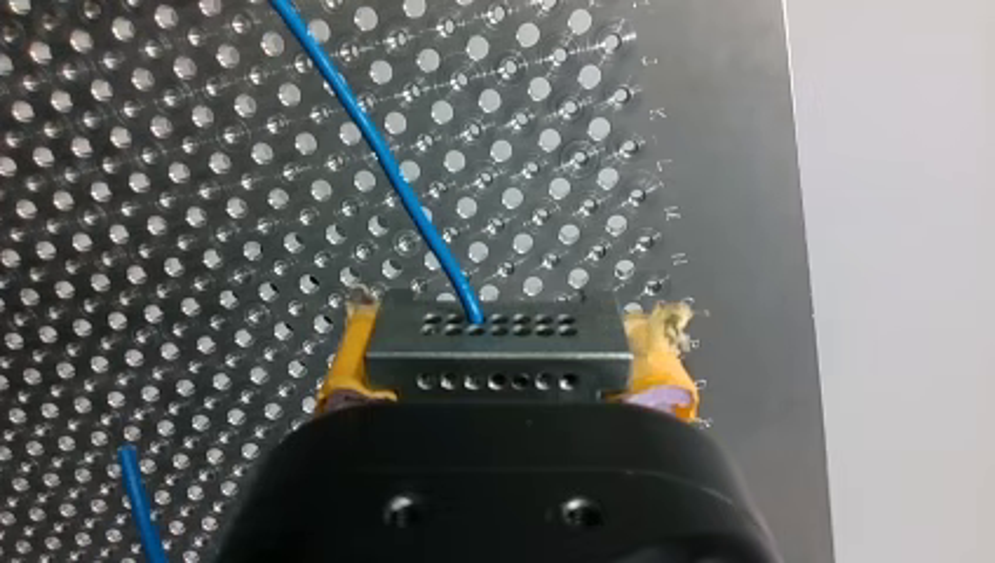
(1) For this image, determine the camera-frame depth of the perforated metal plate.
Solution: 0.316 m.
